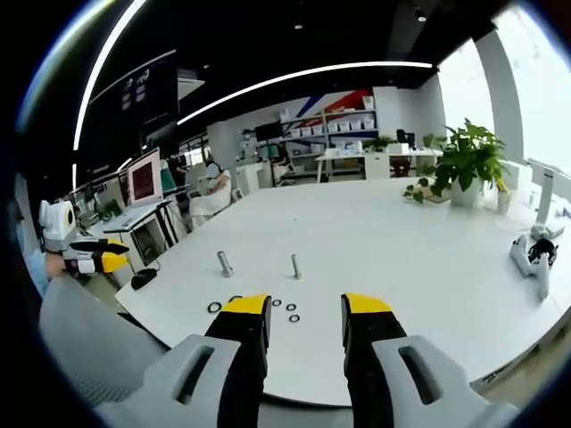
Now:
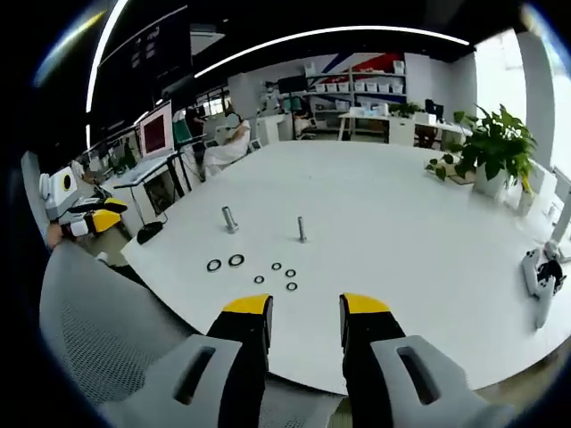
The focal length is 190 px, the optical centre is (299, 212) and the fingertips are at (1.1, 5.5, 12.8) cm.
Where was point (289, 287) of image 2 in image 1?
[292, 320]
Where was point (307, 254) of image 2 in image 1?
[303, 288]
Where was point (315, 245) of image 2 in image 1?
[309, 279]
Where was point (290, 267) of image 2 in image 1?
[290, 301]
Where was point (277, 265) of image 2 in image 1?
[277, 301]
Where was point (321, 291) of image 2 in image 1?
[322, 318]
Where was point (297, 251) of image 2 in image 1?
[294, 287]
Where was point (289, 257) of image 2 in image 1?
[287, 293]
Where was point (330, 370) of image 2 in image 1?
[330, 383]
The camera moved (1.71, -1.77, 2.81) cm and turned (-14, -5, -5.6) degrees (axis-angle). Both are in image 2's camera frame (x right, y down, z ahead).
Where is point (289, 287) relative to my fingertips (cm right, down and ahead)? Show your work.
Same point in image 1: (292, 320)
Lens distortion: too large to triangulate
Depth by eye ≈ 30.6 cm
Right of the camera ≈ -1.6 cm
Down from the camera ≈ 12.9 cm
From the fingertips = (right, down, depth) - fingertips = (-1.6, 12.9, 30.6) - (1.1, 5.5, 12.8) = (-2.7, 7.4, 17.8) cm
Is that point where the fingertips would close? no
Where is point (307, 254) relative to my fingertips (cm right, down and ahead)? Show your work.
Same point in image 1: (303, 288)
Lens distortion: too large to triangulate
Depth by eye ≈ 36.8 cm
Right of the camera ≈ 1.6 cm
Down from the camera ≈ 8.4 cm
From the fingertips = (right, down, depth) - fingertips = (1.6, 8.4, 36.8) - (1.1, 5.5, 12.8) = (0.5, 2.9, 24.0) cm
Is that point where the fingertips would close? no
